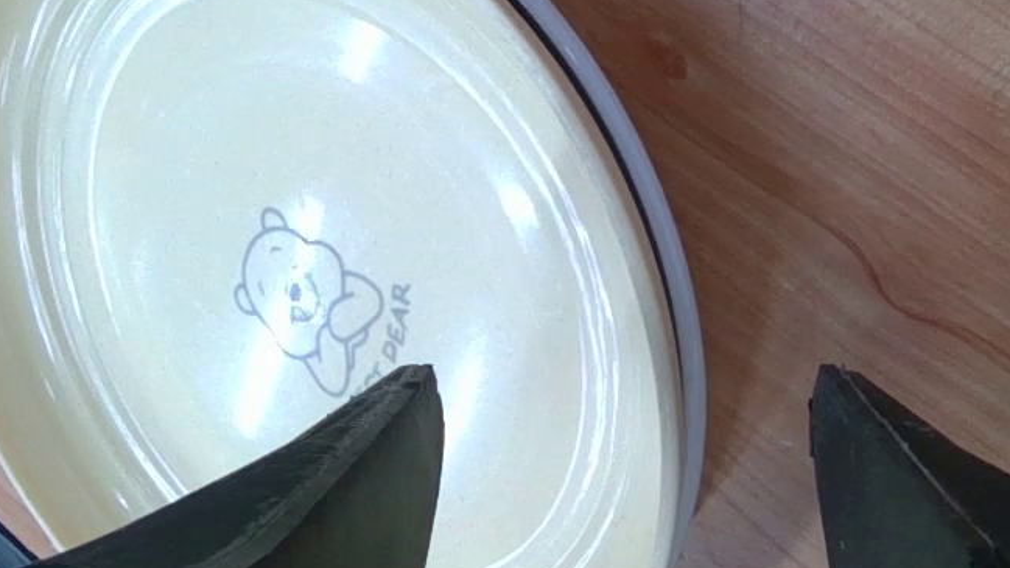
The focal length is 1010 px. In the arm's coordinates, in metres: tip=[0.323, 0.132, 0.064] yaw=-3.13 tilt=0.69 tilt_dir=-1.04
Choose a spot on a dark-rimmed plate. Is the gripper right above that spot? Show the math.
Dark-rimmed plate: at (652, 221)
Spot straight below the gripper: (658, 354)
Gap right in the image ≈ -0.006 m
Gap up in the image ≈ 0.019 m
Image right, in the arm's axes = (cos(yaw), sin(yaw)) = (cos(-3.13), sin(-3.13)) = (-1.000, -0.012)
Image up, in the arm's axes = (-sin(yaw), cos(yaw)) = (0.012, -1.000)
Move = gap right × image right + gap up × image up = -0.006 × (-1.000, -0.012) + 0.019 × (0.012, -1.000) = (0.006, -0.019) m
New position = tip + move = (0.323, 0.132) + (0.006, -0.019) = (0.329, 0.113) m
Distance to move = √(0.006² + (-0.019)²) = 0.01992 m
Lined up (within 0.02 m)? 0.01992 < 0.02, so yes
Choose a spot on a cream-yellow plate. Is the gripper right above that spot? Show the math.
Cream-yellow plate: at (276, 255)
Spot straight below the gripper: (658, 354)
Gap right in the image ≈ -0.099 m
Gap up in the image ≈ 0.000 m
Image right, in the arm's axes = (cos(yaw), sin(yaw)) = (cos(-3.13), sin(-3.13)) = (-1.000, -0.012)
Image up, in the arm's axes = (-sin(yaw), cos(yaw)) = (0.012, -1.000)
Move = gap right × image right + gap up × image up = -0.099 × (-1.000, -0.012) + 0.000 × (0.012, -1.000) = (0.099, 0.001) m
New position = tip + move = (0.323, 0.132) + (0.099, 0.001) = (0.422, 0.133) m
Distance to move = √(0.099² + 0.001²) = 0.099 m
Lined up (within 0.02 m)? 0.099 ≥ 0.02, so no
